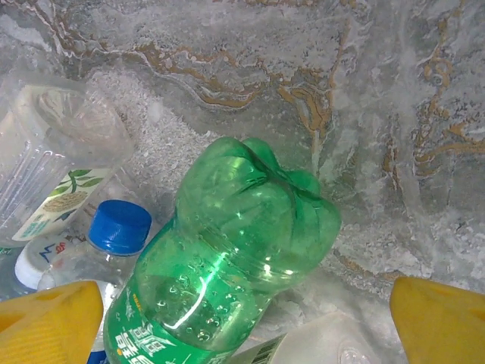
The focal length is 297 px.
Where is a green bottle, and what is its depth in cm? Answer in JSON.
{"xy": [227, 257], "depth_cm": 10.2}
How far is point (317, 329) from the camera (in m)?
0.14
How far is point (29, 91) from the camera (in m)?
0.15
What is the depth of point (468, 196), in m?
0.11
